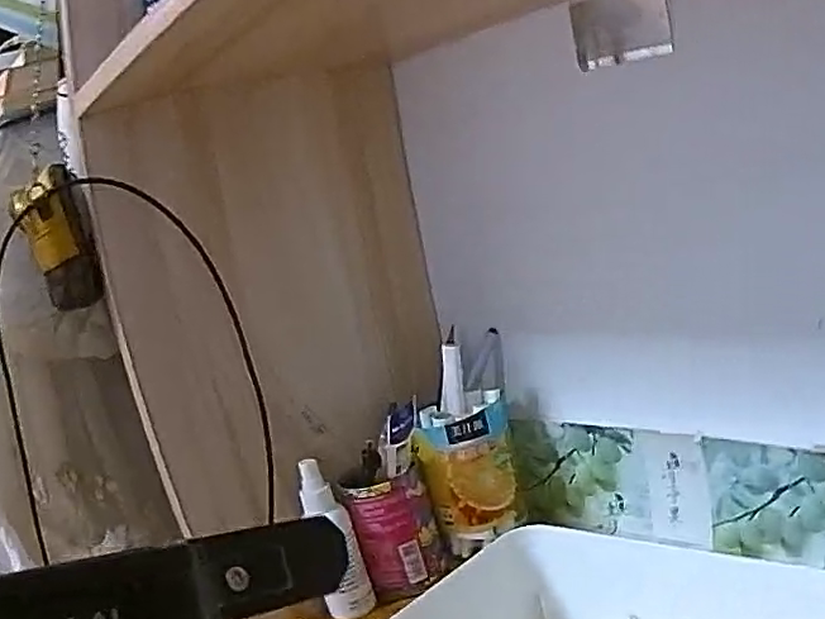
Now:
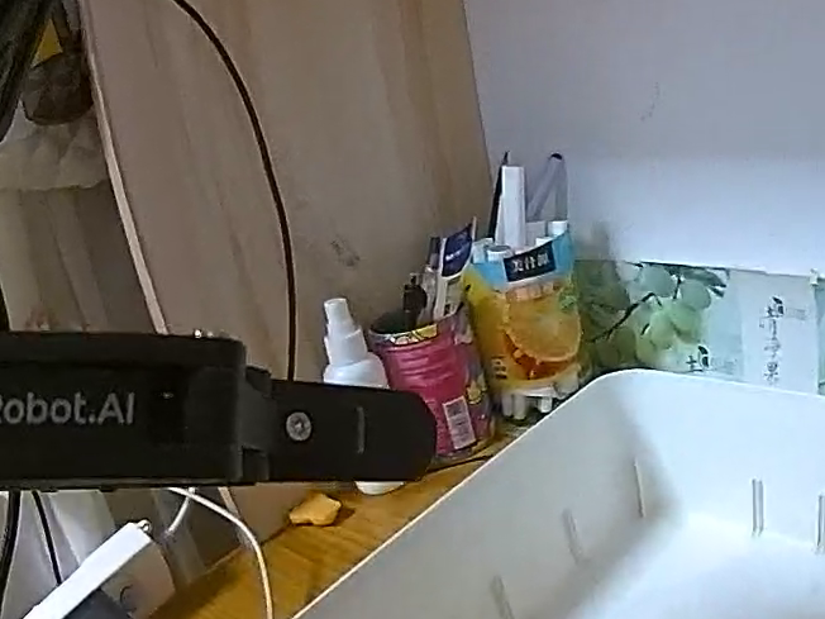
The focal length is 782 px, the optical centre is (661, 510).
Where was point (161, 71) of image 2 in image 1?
[158, 271]
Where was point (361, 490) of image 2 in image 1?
[333, 616]
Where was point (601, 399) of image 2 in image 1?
[508, 550]
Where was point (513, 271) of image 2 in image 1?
[453, 436]
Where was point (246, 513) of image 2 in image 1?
out of view
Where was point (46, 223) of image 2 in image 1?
[71, 389]
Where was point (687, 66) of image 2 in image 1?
[589, 254]
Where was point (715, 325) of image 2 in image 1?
[627, 477]
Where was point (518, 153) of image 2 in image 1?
[461, 327]
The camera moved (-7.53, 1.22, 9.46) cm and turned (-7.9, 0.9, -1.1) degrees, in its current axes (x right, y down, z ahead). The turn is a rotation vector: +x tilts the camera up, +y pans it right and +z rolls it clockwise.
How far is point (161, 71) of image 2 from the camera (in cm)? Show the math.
Same point in image 1: (158, 271)
Lens distortion: too large to triangulate
Depth: about 32.3 cm
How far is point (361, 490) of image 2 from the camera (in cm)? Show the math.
Same point in image 1: (333, 616)
Lens distortion: too large to triangulate
Depth: about 51.6 cm
